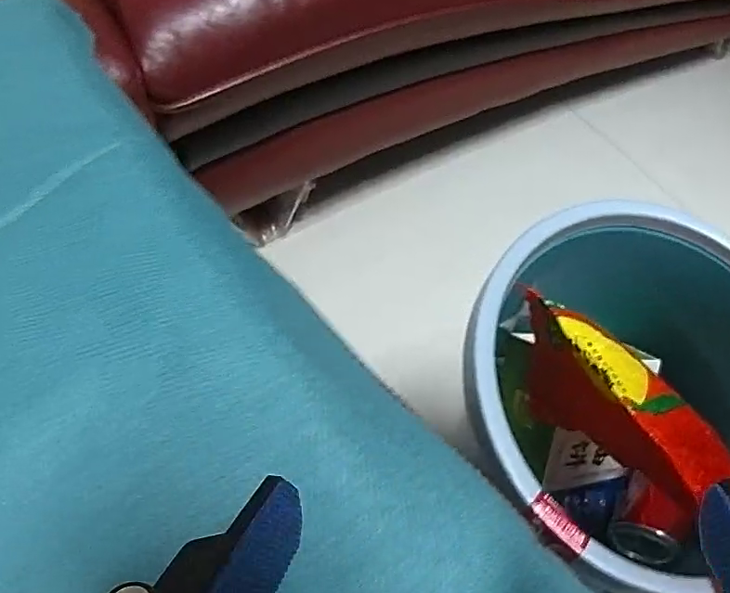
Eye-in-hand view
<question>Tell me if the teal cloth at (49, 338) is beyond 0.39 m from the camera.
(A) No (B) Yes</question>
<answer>(A) No</answer>
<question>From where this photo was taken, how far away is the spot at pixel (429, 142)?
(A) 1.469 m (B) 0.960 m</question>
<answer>(B) 0.960 m</answer>
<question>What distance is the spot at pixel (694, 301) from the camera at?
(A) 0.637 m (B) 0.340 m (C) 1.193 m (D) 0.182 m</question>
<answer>(B) 0.340 m</answer>
